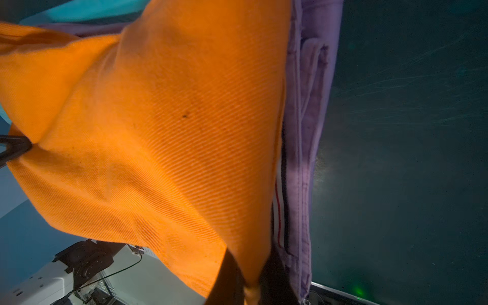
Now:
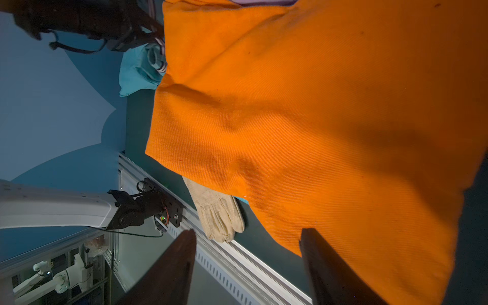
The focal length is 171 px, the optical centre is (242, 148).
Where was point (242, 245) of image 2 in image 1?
hidden
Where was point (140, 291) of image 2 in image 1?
on the gripper
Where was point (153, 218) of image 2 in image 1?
[124, 248]
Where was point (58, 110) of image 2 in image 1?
out of view
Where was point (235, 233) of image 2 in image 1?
hidden
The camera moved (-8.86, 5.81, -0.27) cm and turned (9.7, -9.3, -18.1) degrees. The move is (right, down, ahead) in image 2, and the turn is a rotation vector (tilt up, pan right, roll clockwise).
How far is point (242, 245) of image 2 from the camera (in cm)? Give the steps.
In image 1: hidden, so can't triangulate
Estimated depth ≈ 36.5 cm
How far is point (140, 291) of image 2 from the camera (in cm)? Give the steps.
In image 1: it moves with the camera, so can't triangulate
Estimated depth ≈ 5.7 cm
